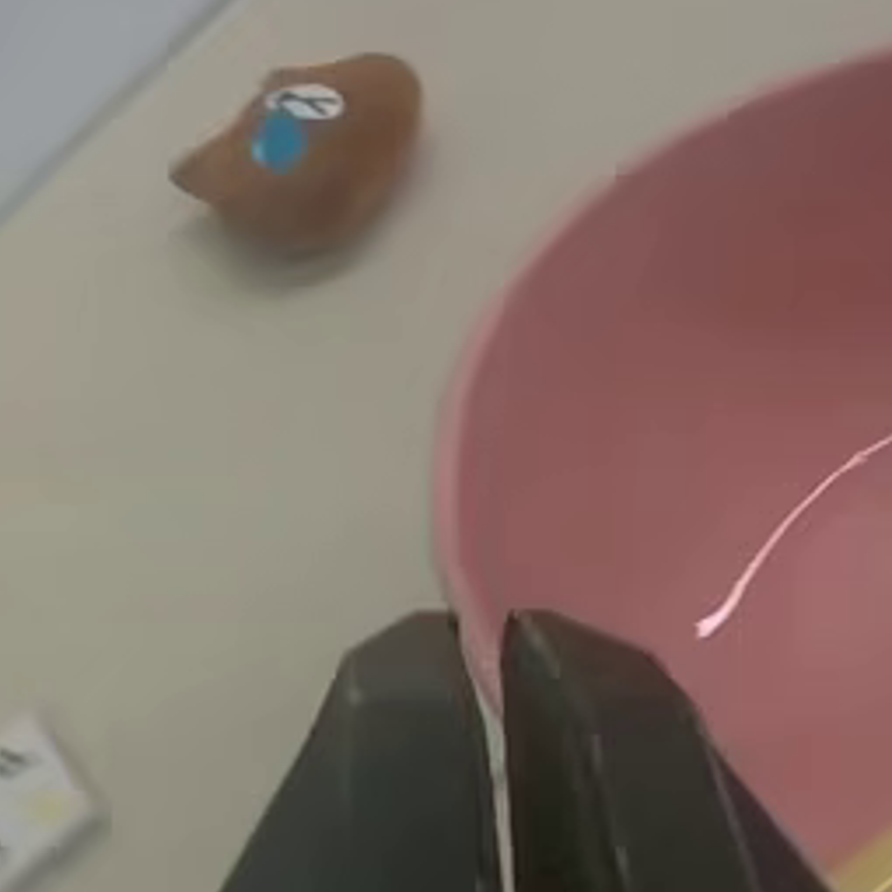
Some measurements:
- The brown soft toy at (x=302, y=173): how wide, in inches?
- 2.6in, roughly.
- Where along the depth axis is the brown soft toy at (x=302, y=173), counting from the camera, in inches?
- The depth is 20.0in.
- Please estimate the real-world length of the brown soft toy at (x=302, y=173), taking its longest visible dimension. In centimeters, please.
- Maybe 9.3cm.
